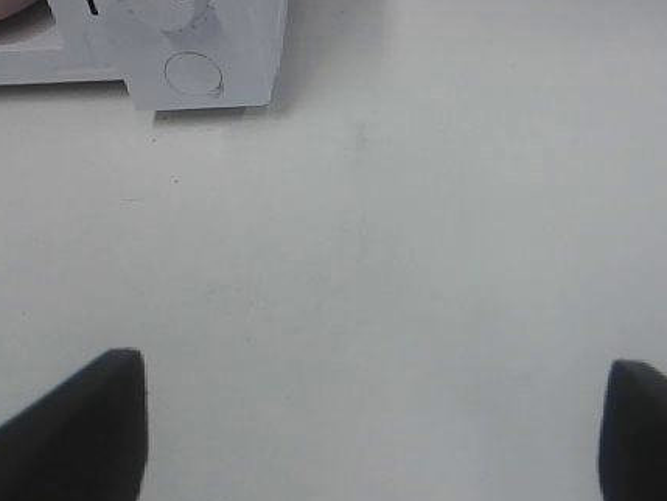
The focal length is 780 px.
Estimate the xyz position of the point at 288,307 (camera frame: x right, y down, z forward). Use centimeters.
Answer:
(-2.5, 3.1, 43.2)

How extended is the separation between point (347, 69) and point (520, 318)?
0.773 ft

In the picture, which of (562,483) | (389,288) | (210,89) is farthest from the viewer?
(210,89)

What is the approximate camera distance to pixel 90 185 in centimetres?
50.9

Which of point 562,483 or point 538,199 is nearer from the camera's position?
point 562,483

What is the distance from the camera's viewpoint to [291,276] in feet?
1.46

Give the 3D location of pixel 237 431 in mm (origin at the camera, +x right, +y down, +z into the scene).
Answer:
(-47, 88, 392)

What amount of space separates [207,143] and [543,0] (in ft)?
0.91

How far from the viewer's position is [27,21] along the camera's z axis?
1.768 feet

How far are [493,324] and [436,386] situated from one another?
0.05 metres

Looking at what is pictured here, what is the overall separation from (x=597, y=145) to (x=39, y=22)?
37.8cm

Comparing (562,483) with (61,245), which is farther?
(61,245)

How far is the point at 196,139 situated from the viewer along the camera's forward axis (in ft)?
1.73

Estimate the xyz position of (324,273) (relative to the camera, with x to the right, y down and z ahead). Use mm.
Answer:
(-5, 13, 443)

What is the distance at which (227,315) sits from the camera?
1.425 feet

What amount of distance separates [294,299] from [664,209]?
0.721 feet

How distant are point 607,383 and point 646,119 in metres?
0.20

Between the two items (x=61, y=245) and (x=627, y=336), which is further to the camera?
(x=61, y=245)

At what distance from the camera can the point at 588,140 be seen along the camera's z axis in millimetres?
483

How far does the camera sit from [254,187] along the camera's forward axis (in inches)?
19.35

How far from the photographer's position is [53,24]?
1.726 feet

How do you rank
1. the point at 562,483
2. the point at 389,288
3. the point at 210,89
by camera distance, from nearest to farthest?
1. the point at 562,483
2. the point at 389,288
3. the point at 210,89

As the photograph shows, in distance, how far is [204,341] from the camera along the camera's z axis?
42.6 centimetres
